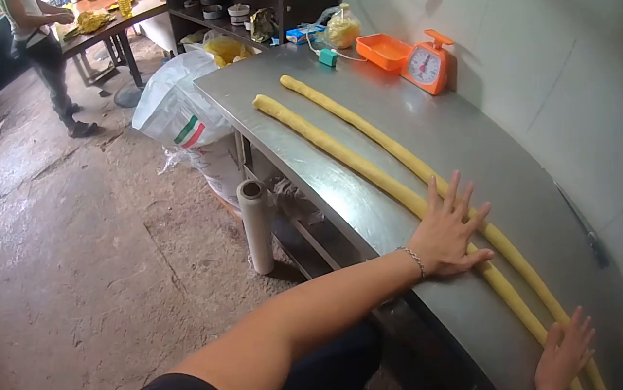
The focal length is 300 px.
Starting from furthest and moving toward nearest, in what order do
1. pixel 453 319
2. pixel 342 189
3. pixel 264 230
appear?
pixel 264 230
pixel 342 189
pixel 453 319

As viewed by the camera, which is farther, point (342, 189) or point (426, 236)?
point (342, 189)

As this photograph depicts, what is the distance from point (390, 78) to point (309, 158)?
0.419 metres

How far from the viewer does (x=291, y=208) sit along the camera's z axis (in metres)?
0.881

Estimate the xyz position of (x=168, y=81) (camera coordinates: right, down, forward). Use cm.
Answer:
(-48.5, -41.5, 91.2)

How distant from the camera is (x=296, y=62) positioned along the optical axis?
2.612 ft

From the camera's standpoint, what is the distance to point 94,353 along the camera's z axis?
863 mm

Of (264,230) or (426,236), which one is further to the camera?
(264,230)

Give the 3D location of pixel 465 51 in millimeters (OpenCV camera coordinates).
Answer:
(448, -412, 700)

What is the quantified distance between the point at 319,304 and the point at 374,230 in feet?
0.617

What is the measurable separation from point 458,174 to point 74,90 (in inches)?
124.31

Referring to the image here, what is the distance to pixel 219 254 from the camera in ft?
4.083

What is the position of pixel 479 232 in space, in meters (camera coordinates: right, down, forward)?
(0.330, 0.063, 0.516)

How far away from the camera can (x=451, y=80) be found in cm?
78.8

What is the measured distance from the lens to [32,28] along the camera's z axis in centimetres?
96.4

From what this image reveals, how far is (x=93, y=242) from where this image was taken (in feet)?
3.881

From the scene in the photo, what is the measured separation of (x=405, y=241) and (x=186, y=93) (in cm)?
71.0

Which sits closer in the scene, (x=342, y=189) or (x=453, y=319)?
(x=453, y=319)

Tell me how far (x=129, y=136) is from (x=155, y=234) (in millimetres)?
816

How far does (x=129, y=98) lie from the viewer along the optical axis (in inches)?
75.08

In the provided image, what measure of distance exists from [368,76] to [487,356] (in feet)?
2.390

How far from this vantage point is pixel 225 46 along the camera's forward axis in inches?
51.85

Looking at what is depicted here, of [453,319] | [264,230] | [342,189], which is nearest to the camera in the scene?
[453,319]
